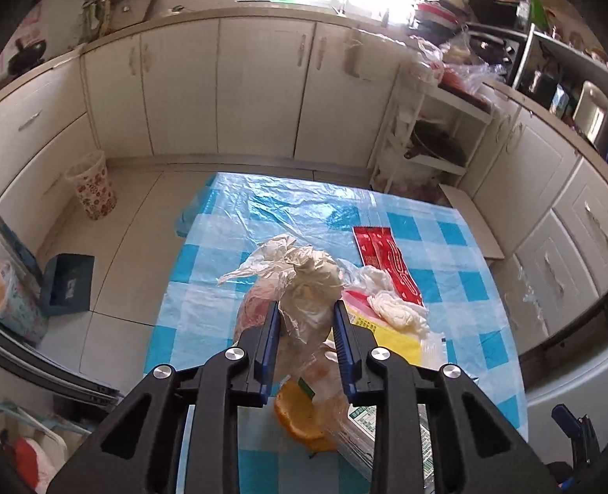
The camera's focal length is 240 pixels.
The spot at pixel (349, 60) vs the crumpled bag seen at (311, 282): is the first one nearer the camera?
no
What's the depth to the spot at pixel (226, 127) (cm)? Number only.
94.4
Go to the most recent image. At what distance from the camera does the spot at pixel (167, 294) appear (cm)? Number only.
23.8
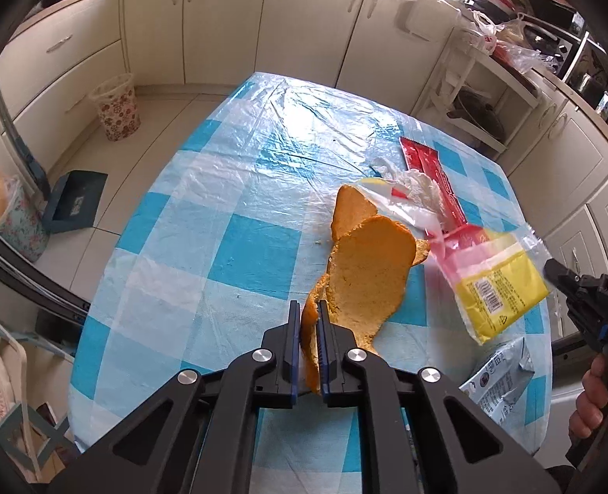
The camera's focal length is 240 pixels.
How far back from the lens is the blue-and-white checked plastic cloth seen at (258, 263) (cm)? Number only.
16.3
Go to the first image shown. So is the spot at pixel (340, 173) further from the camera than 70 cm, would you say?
yes
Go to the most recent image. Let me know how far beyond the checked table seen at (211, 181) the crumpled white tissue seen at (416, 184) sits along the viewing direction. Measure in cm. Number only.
3.1
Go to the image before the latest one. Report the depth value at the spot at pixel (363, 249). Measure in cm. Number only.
32.6
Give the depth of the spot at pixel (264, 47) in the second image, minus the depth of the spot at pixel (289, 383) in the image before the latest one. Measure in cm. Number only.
57.4
